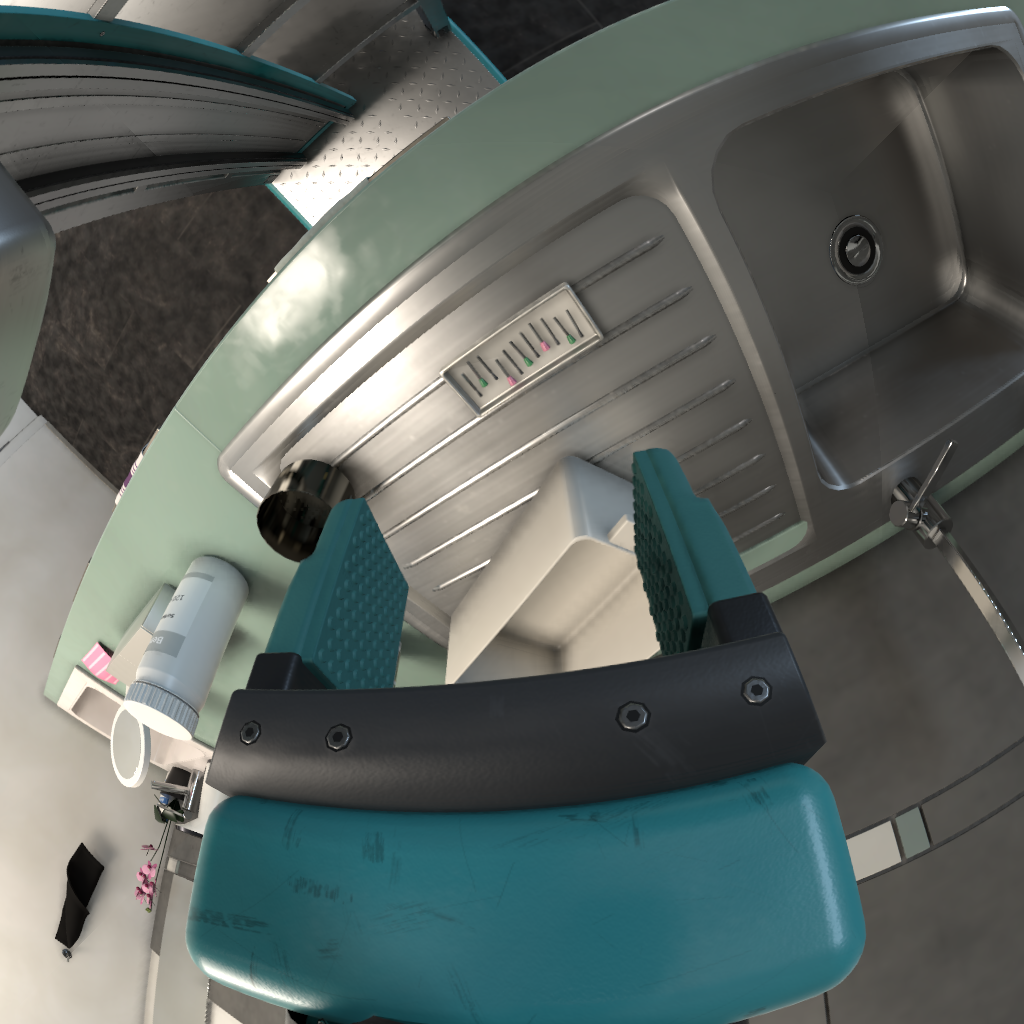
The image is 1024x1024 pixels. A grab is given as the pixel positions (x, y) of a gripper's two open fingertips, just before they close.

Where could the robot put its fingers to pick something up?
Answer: [[490, 312], [547, 385]]

